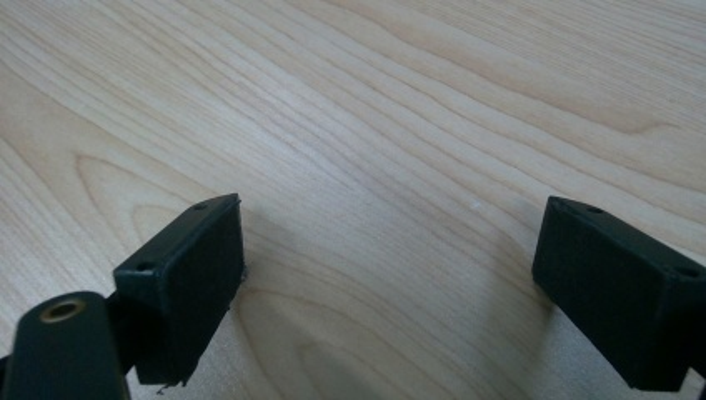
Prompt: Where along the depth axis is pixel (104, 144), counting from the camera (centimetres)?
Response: approx. 12.2 centimetres

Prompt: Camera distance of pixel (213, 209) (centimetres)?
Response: approx. 8.0 centimetres

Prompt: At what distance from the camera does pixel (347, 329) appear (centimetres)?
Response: approx. 9.5 centimetres

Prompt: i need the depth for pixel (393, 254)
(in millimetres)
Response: approx. 104 millimetres

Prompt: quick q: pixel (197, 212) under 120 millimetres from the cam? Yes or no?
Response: yes

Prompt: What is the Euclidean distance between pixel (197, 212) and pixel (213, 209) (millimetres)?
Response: approx. 4 millimetres

